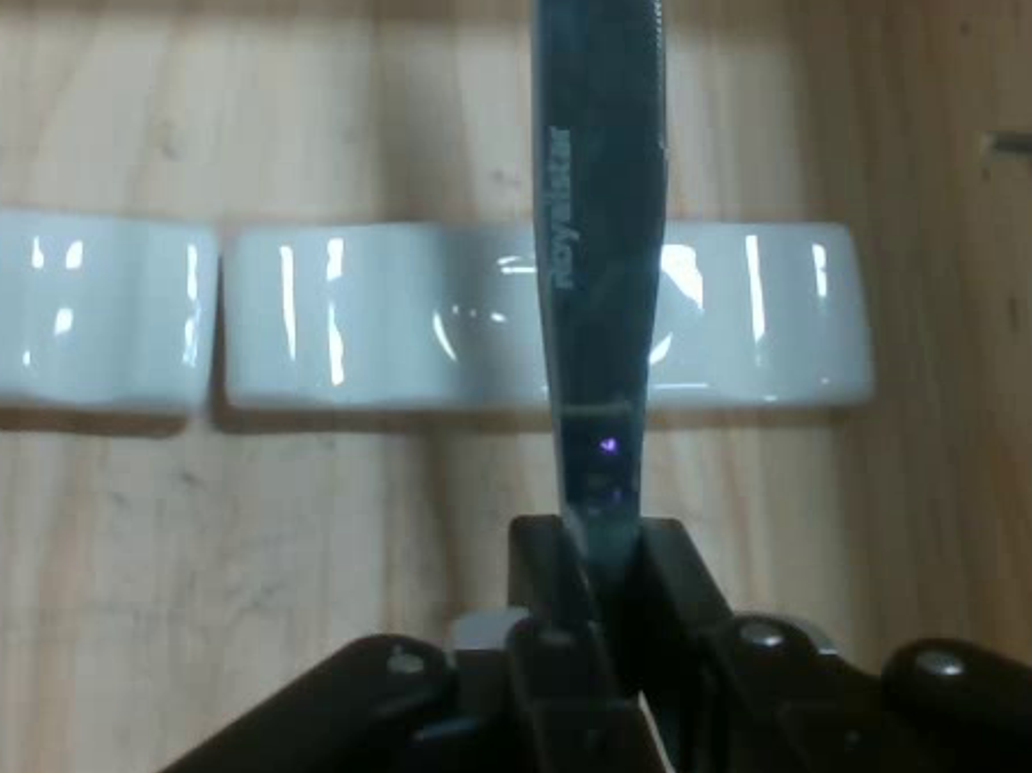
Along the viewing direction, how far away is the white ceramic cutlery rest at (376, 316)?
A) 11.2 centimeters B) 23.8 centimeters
B
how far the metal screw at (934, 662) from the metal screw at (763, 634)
1.6 centimeters
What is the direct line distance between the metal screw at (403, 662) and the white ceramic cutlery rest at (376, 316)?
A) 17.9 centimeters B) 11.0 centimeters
B
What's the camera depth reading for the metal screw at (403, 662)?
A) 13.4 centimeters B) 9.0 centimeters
A
